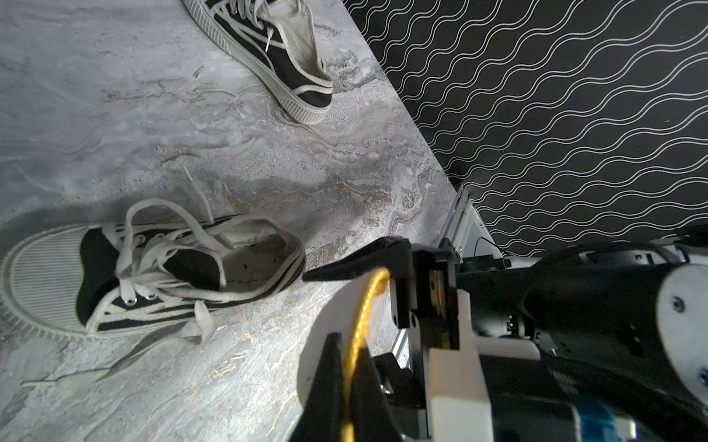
camera to the surface at (x=228, y=402) distance pls
(in m)
0.265 metres
What depth would a depth sensor at the camera report for the shoe near (x=153, y=275) in m?
0.190 metres
I need to know which of the surface at (x=256, y=29) and the surface at (x=344, y=331) is farther from the camera.
the surface at (x=256, y=29)
